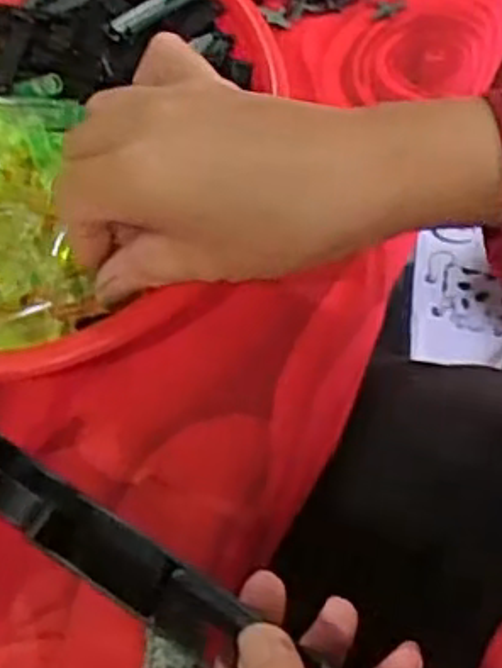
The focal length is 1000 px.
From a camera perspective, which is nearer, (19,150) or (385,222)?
(385,222)

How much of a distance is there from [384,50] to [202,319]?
171 mm

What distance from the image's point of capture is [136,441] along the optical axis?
404 millimetres

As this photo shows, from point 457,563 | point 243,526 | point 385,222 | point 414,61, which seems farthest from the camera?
point 414,61

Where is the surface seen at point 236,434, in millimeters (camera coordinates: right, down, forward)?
(-6, 40, 405)

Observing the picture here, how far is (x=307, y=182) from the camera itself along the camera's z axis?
349 millimetres

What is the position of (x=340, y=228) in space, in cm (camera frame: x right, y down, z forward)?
(3.1, -3.7, 34.8)

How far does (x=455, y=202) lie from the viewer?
1.130 ft

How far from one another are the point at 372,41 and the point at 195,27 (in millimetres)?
89

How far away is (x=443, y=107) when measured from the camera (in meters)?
0.35

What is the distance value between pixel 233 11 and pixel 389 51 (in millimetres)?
79

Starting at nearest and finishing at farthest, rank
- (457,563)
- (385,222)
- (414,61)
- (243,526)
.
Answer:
(385,222) → (243,526) → (457,563) → (414,61)

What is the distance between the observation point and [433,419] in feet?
1.57

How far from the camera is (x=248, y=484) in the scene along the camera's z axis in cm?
39.9

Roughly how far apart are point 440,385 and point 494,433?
1.60 inches

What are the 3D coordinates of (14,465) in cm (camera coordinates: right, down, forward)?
(-8.6, 4.8, 36.9)

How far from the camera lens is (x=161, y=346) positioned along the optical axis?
41.8cm

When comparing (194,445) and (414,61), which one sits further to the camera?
(414,61)

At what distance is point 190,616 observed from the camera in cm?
35.5

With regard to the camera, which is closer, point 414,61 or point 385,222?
point 385,222

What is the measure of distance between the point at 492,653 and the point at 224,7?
0.31m

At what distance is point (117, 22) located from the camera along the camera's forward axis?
1.541ft

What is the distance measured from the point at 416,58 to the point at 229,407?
0.658 ft
